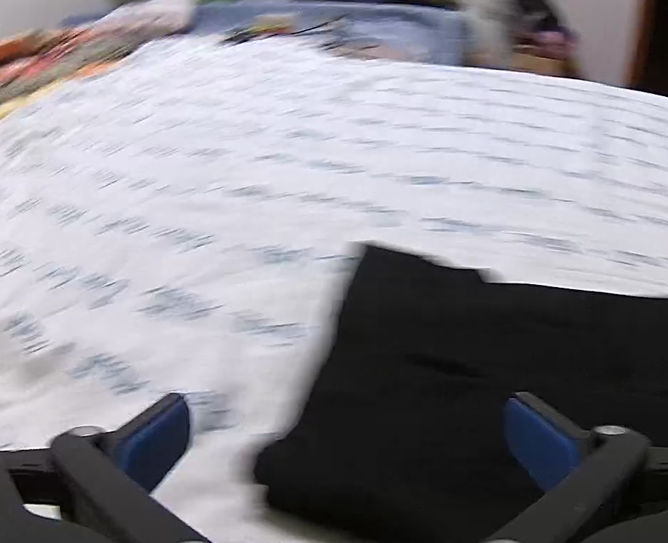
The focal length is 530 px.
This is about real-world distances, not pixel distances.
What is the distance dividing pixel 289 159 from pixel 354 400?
278 mm

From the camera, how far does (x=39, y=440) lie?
205mm

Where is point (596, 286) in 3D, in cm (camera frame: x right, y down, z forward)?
(16.6, 1.0, 30.5)

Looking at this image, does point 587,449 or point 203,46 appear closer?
point 587,449

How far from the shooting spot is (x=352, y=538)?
180 millimetres

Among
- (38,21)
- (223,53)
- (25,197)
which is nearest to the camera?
(25,197)

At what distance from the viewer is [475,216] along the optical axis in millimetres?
379

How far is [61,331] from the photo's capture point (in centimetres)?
27.2

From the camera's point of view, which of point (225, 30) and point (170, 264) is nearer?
point (170, 264)

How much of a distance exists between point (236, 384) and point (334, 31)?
1.141 metres

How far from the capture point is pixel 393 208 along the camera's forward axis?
38.7 centimetres

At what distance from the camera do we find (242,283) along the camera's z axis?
1.031 feet

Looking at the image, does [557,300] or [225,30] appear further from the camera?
[225,30]

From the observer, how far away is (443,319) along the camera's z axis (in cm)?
27.8

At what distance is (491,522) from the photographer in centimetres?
17.3

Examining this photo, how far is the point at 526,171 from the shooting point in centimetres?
44.3

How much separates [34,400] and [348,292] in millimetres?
182

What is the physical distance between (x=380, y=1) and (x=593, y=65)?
1.239m

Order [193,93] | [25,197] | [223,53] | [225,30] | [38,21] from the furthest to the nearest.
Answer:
[38,21] → [225,30] → [223,53] → [193,93] → [25,197]

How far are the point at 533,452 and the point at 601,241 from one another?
0.289 metres

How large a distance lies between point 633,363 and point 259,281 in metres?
0.220

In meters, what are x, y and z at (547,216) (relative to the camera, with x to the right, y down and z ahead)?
(0.162, -0.042, 0.378)

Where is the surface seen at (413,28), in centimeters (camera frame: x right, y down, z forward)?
(20.5, -63.7, 127.4)
